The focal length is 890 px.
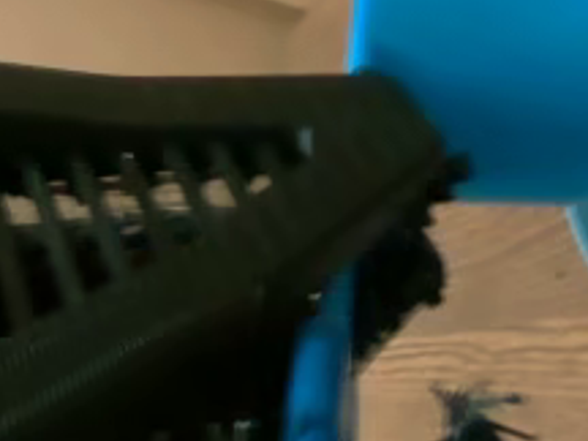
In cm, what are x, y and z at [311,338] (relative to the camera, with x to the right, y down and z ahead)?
(0.2, 1.2, 9.2)

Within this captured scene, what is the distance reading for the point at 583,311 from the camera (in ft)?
1.354

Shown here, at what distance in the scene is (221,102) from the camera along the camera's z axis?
9.7cm

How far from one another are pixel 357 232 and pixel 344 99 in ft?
0.057

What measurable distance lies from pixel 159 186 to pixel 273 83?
0.67 inches

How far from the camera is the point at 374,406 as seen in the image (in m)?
0.613

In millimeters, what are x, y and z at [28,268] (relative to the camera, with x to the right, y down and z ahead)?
(-25, 4, 89)

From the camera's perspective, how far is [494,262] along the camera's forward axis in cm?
49.9

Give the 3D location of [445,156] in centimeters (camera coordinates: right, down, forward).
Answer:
(1.8, -0.7, 10.0)

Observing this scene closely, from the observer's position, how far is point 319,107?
0.098 meters

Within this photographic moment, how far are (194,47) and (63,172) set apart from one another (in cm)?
86.1

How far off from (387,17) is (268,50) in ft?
2.890

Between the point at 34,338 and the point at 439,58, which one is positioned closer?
the point at 34,338

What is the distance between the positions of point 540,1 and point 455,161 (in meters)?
0.021

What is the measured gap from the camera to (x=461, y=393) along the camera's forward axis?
1.665 ft

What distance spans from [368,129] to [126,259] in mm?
30

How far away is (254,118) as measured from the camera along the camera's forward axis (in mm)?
96

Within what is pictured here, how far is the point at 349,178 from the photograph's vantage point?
0.092 m

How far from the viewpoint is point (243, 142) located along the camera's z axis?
96 mm
